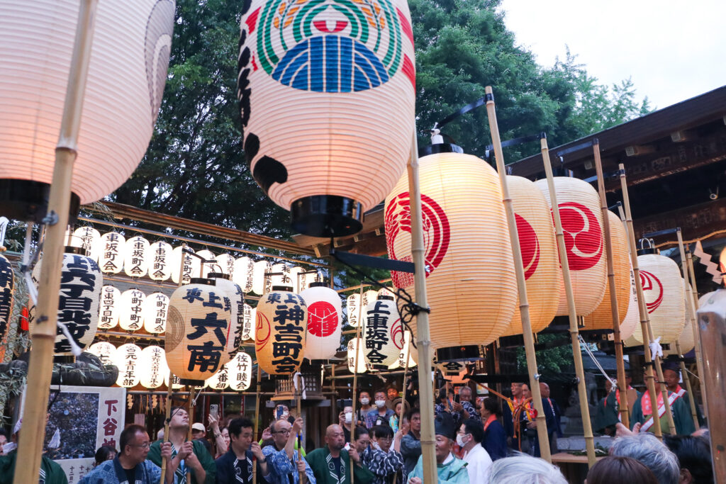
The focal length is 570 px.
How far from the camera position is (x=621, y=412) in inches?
153

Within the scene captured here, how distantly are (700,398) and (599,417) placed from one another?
1788 millimetres

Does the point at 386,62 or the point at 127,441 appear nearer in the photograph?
the point at 386,62

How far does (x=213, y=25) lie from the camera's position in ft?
58.0

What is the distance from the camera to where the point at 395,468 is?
5.39 meters

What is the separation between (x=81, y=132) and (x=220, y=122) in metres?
15.8

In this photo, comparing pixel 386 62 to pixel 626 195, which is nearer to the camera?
pixel 386 62

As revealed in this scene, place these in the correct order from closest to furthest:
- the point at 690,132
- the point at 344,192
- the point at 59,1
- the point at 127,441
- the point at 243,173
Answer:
the point at 59,1
the point at 344,192
the point at 127,441
the point at 690,132
the point at 243,173

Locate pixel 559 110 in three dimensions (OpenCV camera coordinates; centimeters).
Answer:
(700, -469, 2044)

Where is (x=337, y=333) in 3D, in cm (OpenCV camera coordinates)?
(-43, 157, 986)

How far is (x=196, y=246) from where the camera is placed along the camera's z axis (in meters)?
15.8

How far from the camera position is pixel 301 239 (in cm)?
1022

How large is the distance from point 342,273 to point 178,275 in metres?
5.92

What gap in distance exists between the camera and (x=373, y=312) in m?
10.7

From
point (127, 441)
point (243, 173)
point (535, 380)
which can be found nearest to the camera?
point (535, 380)

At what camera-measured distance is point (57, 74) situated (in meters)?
1.70

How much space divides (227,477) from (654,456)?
439 centimetres

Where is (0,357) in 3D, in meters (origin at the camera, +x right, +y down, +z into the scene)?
(-4.21, 1.34, 6.67)

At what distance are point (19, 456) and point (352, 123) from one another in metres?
1.50

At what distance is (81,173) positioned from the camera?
6.19 ft

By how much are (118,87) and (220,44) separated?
1617cm

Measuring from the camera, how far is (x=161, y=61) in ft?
6.77

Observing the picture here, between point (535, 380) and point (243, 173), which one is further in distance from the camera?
point (243, 173)
